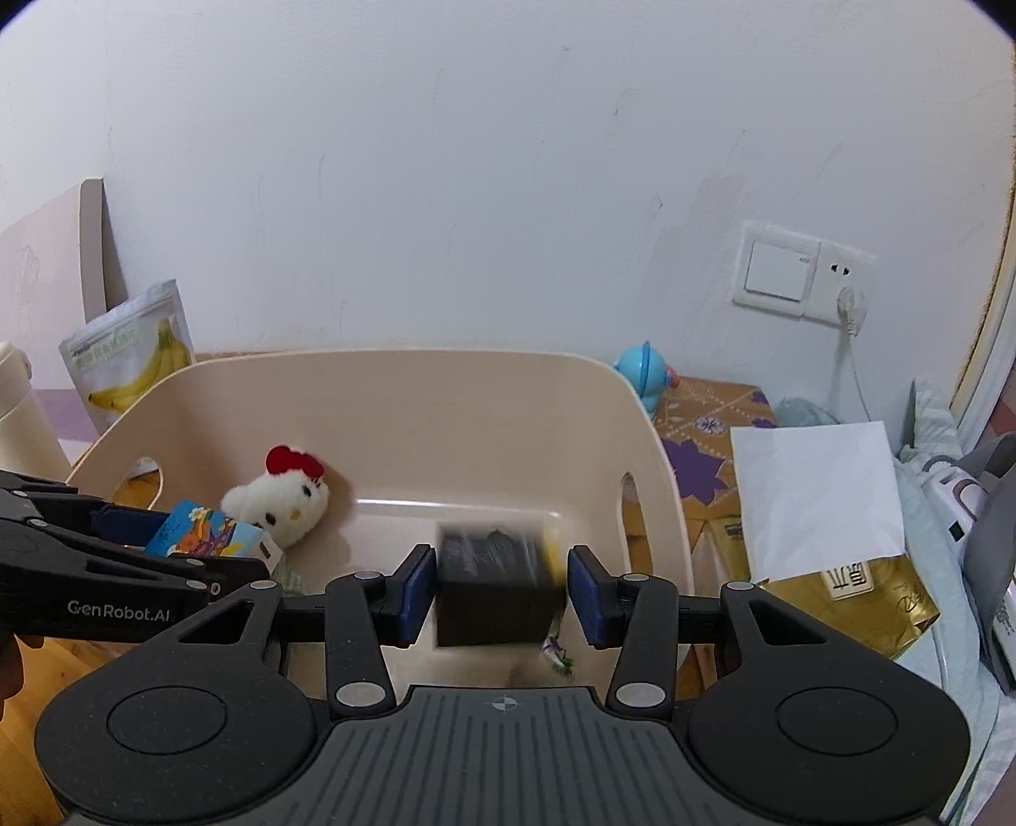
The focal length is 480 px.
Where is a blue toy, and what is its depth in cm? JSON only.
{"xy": [646, 375], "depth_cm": 38.0}
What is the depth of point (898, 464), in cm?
32.9
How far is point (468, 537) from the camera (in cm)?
13.1
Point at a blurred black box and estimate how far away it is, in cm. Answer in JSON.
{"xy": [495, 586], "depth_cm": 12.0}
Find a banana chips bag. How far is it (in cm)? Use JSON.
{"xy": [133, 356], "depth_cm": 30.8}
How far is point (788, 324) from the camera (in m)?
0.427
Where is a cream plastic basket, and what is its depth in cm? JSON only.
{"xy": [405, 381], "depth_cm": 27.2}
